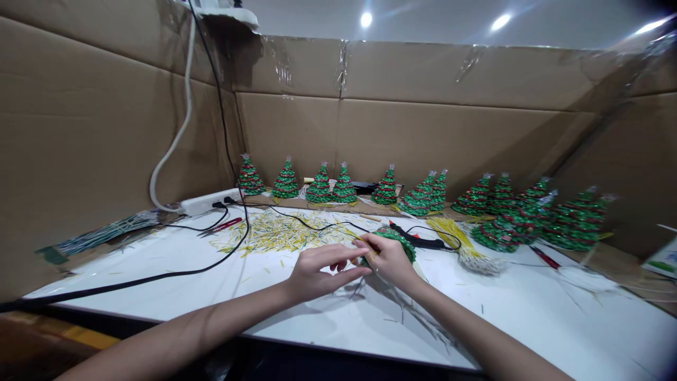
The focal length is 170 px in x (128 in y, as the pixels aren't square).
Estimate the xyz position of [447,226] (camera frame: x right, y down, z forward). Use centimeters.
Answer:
(31.8, 13.2, 47.5)

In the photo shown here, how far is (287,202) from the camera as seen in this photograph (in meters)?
0.583

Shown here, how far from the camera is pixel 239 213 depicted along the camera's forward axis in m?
0.500

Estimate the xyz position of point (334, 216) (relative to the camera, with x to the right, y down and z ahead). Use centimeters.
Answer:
(-0.7, 10.5, 52.8)

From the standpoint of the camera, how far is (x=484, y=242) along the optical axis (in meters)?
0.433

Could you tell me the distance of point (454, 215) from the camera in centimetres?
58.4

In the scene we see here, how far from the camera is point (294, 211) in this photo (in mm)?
534

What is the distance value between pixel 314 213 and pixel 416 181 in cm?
43.5

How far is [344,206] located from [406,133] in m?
0.399

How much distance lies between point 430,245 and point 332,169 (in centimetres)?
45.9

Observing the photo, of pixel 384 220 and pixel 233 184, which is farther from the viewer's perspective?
pixel 233 184

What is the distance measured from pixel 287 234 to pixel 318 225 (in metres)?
0.089

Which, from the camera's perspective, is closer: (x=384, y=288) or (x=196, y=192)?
(x=384, y=288)

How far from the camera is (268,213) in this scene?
512 mm

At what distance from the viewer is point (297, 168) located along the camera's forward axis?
68.7 centimetres

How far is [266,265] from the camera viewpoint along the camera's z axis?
0.324 m

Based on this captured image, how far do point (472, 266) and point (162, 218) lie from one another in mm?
758

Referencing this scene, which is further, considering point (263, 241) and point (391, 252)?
point (263, 241)

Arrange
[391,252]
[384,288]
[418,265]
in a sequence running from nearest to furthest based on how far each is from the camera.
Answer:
1. [391,252]
2. [384,288]
3. [418,265]

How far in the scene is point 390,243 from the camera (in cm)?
25.5

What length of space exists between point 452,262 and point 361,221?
0.798 feet

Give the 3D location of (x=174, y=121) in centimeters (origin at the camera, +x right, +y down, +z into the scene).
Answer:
(-38.5, -22.2, 39.4)

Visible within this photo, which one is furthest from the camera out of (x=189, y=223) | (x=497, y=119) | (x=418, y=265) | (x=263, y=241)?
(x=497, y=119)
